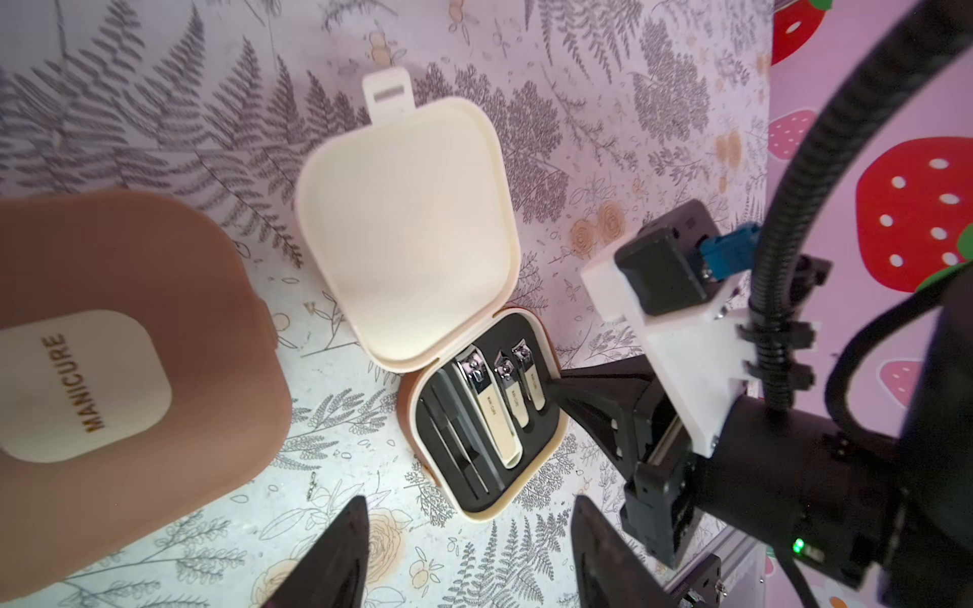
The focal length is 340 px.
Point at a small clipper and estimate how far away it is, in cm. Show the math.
Pixel: (522, 351)
Edge pixels: (519, 342), (539, 410)
Size in pixels = √((539 - 519)² + (410 - 342)²) = 71 px
Real size ≈ 4.6 cm
Depth = focal length × real size / size in pixels = 340 × 4.6 / 71 = 22.0 cm
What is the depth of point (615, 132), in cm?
28.1
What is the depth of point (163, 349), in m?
0.11
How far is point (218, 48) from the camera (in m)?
0.14
